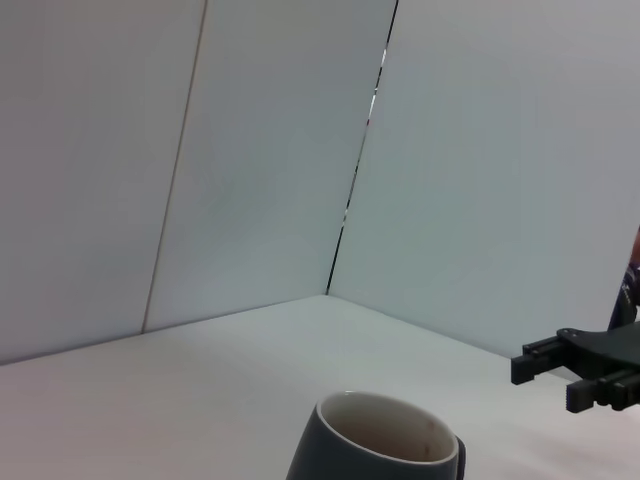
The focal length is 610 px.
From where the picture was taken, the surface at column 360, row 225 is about 989mm away.
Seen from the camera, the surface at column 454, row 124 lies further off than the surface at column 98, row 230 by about 376mm.
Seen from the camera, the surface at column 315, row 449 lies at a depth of 315mm.
